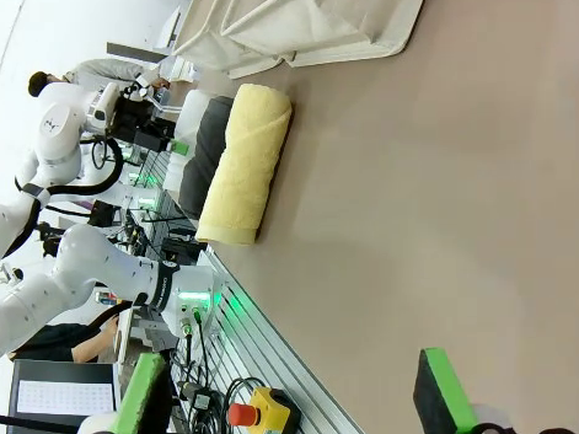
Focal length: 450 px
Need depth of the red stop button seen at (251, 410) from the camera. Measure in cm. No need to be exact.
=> The depth is 67 centimetres.
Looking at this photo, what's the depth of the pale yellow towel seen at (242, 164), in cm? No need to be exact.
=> It's roughly 56 centimetres from the lens.
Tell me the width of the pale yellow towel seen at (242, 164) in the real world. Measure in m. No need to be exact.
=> About 0.07 metres across.
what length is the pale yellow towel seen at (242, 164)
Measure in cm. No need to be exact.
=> Maybe 21 centimetres.
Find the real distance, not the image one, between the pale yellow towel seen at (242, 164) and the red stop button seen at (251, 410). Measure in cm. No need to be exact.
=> Somewhere around 38 centimetres.
